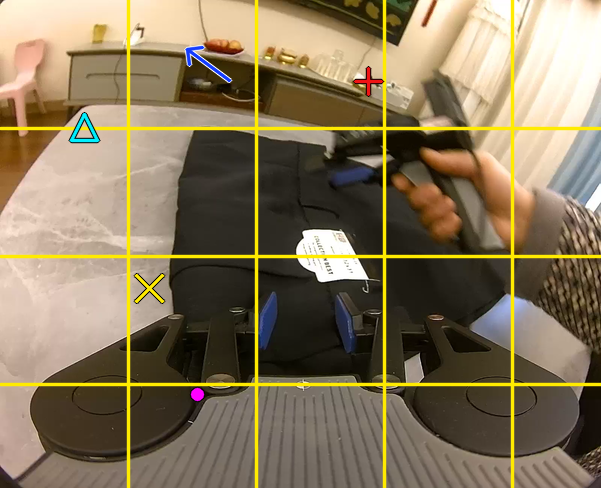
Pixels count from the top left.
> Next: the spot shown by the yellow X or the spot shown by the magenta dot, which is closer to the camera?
It's the spot shown by the magenta dot.
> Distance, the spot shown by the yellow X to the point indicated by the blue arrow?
Just about 146.4 cm.
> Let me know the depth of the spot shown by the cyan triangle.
I'd say 28.3 cm.
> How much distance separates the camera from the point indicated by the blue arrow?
111.5 cm from the camera.
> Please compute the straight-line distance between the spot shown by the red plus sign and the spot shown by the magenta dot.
It comes to 214.0 cm.
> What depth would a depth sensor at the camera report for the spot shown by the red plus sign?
Its depth is about 179.9 cm.
